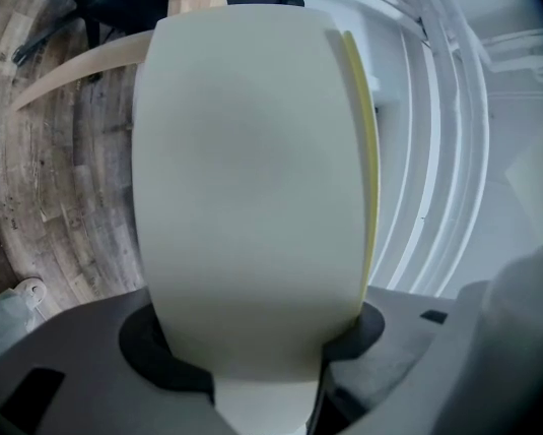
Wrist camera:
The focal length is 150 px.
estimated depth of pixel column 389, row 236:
112cm.
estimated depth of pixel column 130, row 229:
79cm.
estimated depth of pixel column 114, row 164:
63cm.
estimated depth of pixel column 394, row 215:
105cm.
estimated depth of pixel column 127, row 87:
51cm.
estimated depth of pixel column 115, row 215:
72cm.
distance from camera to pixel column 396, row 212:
105cm.
